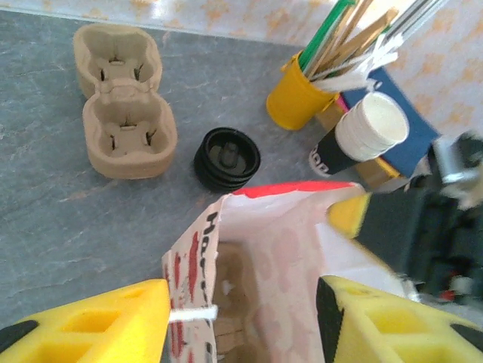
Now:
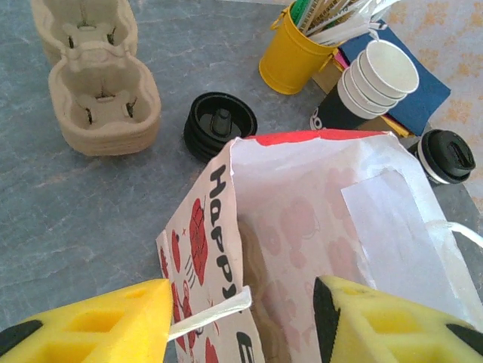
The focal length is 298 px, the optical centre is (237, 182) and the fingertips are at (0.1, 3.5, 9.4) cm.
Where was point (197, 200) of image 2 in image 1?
[196, 232]
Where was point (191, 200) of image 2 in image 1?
[192, 230]
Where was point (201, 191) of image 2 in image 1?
[200, 227]
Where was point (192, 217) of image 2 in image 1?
[192, 245]
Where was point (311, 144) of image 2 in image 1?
[290, 194]
